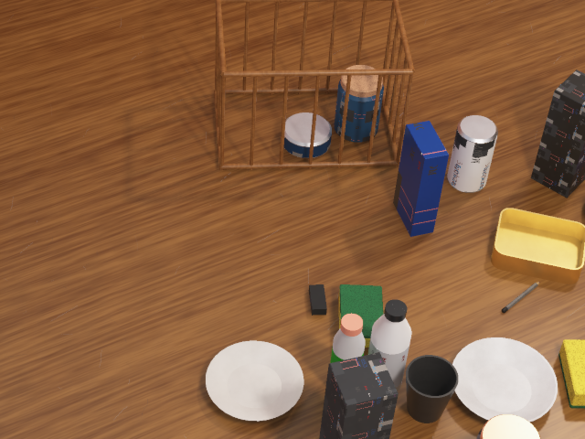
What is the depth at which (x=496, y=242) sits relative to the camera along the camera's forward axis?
80.63 inches

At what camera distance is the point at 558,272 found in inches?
78.16

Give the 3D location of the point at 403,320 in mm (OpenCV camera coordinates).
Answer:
(152, 138, 1740)

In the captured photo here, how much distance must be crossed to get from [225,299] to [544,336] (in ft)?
1.594

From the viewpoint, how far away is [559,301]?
197.5 centimetres

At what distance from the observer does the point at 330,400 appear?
1655 mm

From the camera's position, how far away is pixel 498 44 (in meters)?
2.403

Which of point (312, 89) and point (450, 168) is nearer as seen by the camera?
point (450, 168)

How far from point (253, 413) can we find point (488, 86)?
2.778ft

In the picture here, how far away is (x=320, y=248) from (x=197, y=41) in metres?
0.549

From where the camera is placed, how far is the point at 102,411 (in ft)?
5.867

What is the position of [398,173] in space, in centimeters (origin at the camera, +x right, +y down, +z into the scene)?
(17.1, -7.4, 204.6)

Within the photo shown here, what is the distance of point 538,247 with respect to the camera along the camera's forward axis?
204.6 cm

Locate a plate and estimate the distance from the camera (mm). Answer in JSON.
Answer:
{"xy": [254, 380], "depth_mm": 1834}

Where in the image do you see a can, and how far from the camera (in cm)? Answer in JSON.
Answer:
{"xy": [472, 154], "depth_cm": 205.7}

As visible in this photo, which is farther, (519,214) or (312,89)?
(312,89)

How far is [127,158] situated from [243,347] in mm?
450

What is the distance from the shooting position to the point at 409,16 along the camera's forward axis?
2447 millimetres
